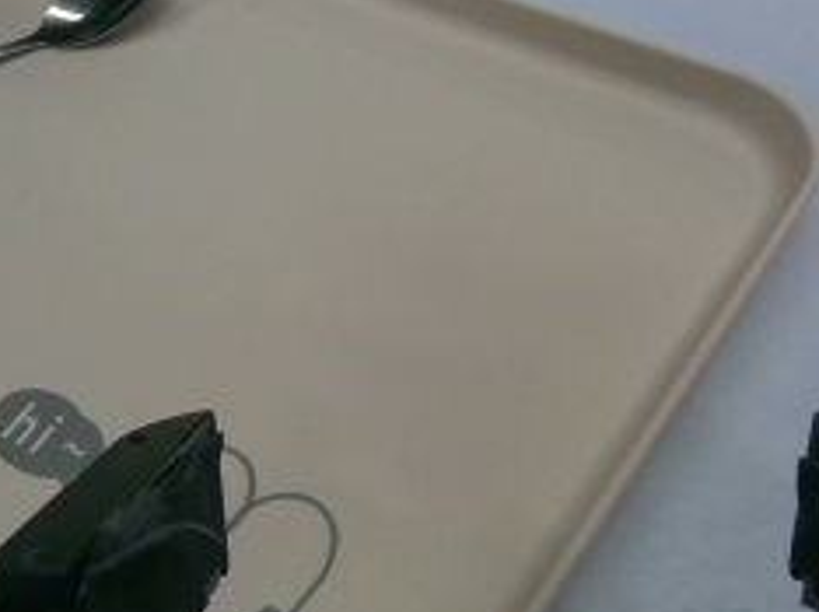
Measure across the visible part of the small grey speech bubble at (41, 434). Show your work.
Actual span: about 1.8 cm
Endpoints: (13, 463), (73, 404)
Span in pixels = sqrt((73 - 13)^2 + (463 - 404)^2) = 84 px
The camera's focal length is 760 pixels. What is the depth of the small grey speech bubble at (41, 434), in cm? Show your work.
Distance from the camera = focal length * actual span / span in pixels = 760 * 1.8 / 84 = 16.3 cm
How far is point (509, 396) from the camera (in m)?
0.171
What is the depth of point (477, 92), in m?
0.226
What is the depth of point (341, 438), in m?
0.168
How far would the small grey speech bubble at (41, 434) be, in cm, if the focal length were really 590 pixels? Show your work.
Distance from the camera = focal length * actual span / span in pixels = 590 * 1.8 / 84 = 12.6 cm
